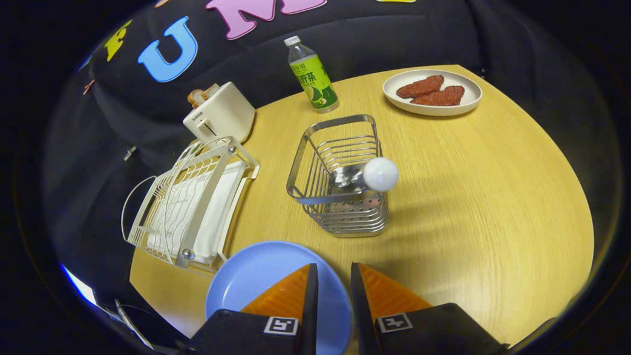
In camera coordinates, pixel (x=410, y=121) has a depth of 0.298 m.
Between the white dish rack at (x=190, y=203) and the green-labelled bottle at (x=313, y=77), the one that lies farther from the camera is the white dish rack.
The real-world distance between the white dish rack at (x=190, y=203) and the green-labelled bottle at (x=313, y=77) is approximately 0.421 m.
